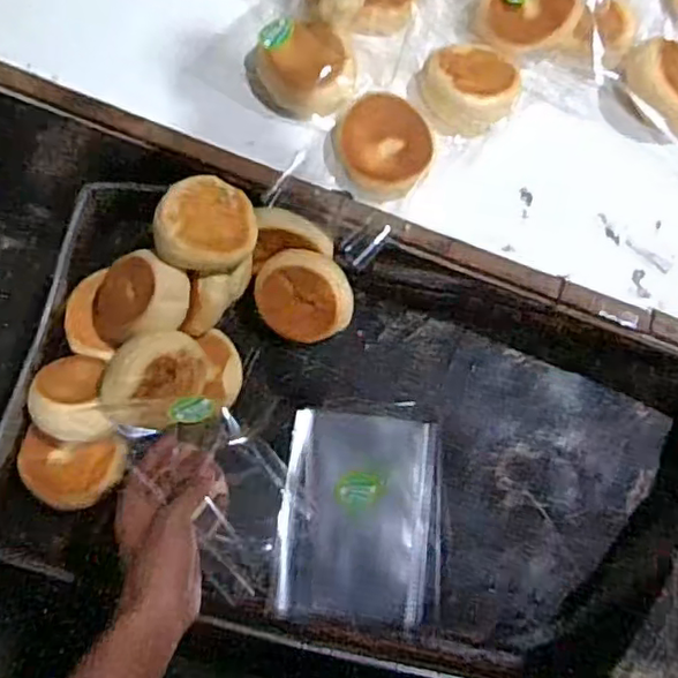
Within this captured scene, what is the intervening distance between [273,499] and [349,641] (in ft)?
0.476

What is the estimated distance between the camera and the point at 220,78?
0.718 meters

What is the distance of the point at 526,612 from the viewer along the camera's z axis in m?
0.650

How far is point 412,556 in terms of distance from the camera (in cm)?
66.2

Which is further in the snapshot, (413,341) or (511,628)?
(413,341)

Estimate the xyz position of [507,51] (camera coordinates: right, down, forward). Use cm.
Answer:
(17.1, -29.2, 70.3)

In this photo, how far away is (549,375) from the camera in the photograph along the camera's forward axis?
713 mm

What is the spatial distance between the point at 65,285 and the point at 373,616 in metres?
0.438

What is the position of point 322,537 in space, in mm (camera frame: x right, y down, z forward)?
(-16, 189, 660)

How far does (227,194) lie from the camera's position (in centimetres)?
66.5

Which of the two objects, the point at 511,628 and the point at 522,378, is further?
the point at 522,378

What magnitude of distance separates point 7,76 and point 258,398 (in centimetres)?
40.6

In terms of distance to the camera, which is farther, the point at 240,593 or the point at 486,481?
the point at 486,481

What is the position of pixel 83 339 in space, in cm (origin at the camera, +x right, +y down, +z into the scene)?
(-25.7, 0.1, 69.9)

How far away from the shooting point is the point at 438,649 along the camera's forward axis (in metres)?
0.634

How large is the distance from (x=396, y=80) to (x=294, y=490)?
0.428 metres

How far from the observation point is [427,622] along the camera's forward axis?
0.643 meters

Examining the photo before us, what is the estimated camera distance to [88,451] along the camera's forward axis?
0.662 meters

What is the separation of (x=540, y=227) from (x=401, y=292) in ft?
0.505

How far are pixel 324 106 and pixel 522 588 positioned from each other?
1.648ft

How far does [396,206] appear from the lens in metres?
0.650
